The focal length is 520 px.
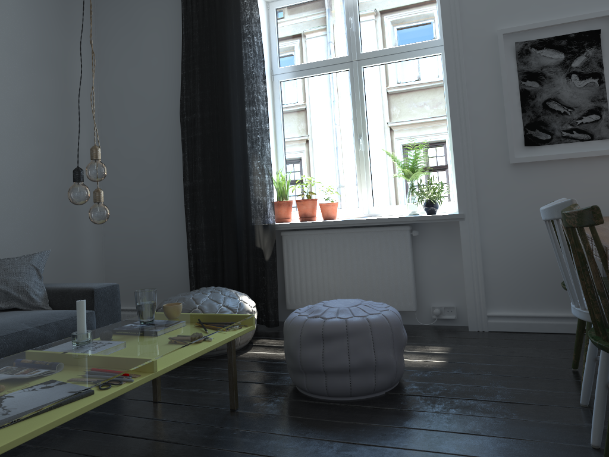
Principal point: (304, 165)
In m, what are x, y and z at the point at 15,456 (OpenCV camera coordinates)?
(-1.09, 1.10, 1.98)

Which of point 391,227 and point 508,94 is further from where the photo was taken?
point 391,227

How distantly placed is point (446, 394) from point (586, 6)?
251 cm

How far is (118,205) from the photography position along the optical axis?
467cm

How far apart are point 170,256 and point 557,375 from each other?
3.04 meters

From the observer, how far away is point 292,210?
4.54m

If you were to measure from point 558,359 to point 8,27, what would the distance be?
4357 mm

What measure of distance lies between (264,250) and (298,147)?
3.43 feet

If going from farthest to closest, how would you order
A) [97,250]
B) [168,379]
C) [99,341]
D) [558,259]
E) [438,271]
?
[99,341] > [97,250] > [438,271] > [168,379] > [558,259]

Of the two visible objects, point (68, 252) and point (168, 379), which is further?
point (68, 252)

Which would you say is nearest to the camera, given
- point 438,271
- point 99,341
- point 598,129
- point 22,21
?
point 598,129

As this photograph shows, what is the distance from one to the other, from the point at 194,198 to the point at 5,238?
4.57ft

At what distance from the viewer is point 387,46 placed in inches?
169

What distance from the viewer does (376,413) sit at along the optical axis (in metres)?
2.19

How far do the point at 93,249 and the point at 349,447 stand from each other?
11.1 ft

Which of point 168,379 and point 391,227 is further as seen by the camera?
point 391,227

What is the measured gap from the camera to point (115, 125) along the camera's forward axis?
4.74 metres

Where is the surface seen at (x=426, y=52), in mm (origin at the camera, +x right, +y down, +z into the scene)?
(968, -902, 4146)

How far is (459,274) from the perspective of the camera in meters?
3.62

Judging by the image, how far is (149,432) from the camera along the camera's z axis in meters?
2.13

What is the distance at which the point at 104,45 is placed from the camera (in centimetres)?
483

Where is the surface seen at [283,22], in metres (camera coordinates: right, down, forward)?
(-0.18, -1.27, 4.67)

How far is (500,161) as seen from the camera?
344 centimetres
